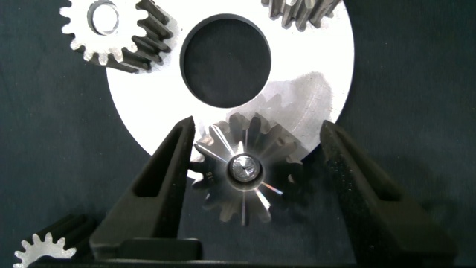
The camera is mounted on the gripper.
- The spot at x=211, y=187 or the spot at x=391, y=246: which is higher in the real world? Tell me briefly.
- The spot at x=391, y=246 is higher.
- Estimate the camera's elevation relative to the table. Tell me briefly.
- It's 14.2 centimeters up.
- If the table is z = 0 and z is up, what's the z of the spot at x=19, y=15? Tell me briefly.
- It's 0.0 centimeters up.
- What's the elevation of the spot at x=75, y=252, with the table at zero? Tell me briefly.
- It's 2.4 centimeters up.
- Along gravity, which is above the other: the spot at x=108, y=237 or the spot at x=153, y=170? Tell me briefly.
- The spot at x=108, y=237 is higher.
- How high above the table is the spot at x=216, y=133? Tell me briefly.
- Its height is 3.3 centimeters.
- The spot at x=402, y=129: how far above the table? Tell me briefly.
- Its height is 0.0 centimeters.
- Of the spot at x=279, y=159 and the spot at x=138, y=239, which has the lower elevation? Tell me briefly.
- It's the spot at x=279, y=159.
